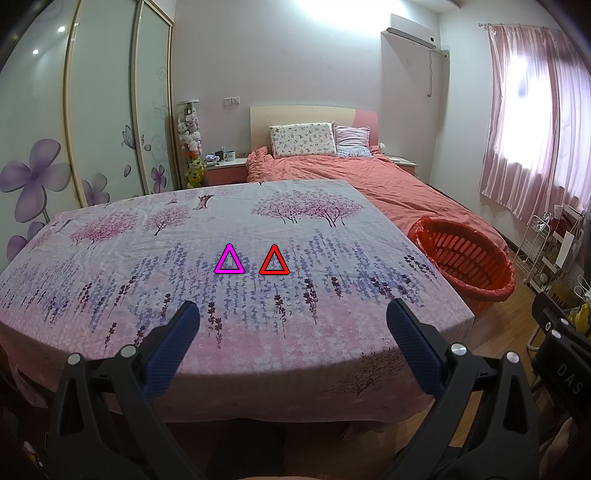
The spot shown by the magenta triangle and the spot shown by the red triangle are 7 centimeters apart.
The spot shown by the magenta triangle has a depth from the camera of 35 centimeters.
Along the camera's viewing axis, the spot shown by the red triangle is 35 centimeters out.
